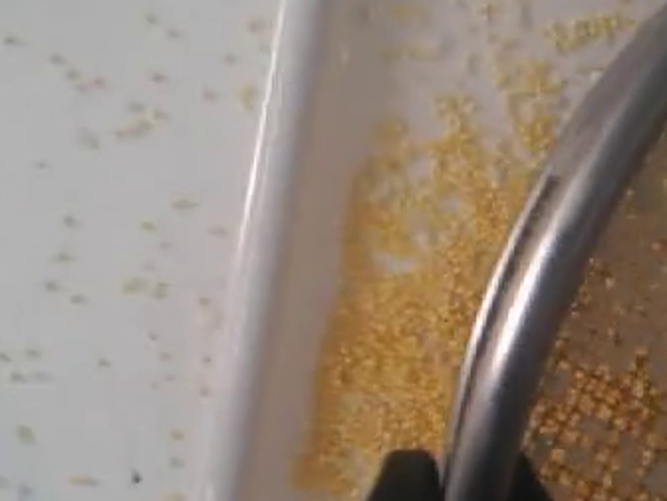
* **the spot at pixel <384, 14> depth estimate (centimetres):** 18
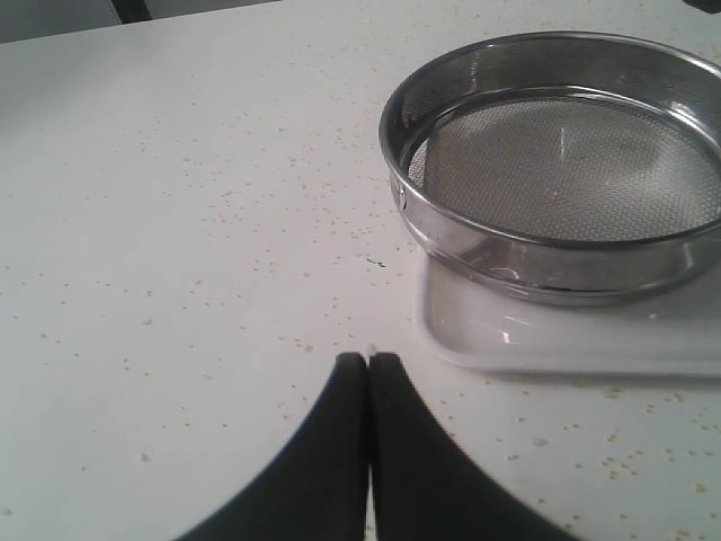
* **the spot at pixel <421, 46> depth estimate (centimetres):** 52
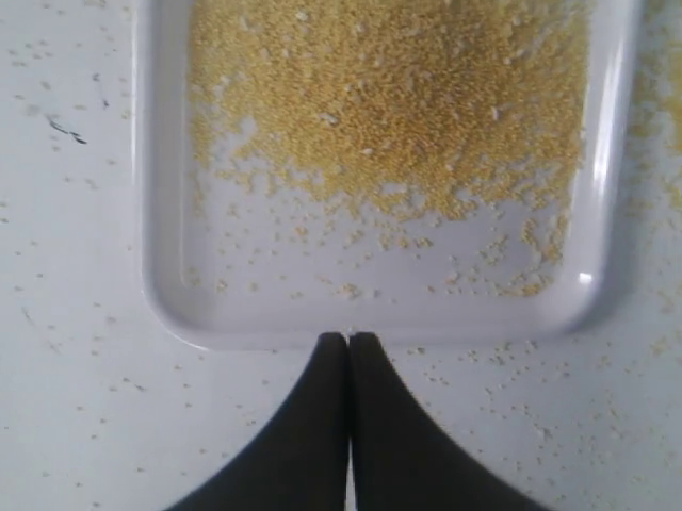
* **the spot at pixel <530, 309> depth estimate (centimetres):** 23
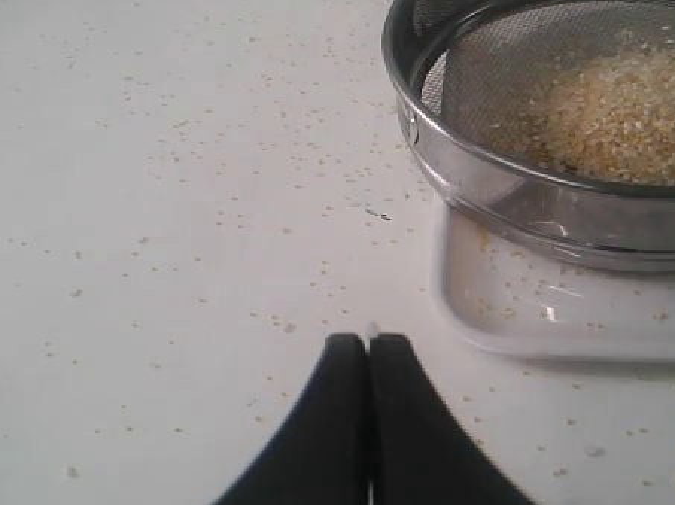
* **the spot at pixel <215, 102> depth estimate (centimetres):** 41
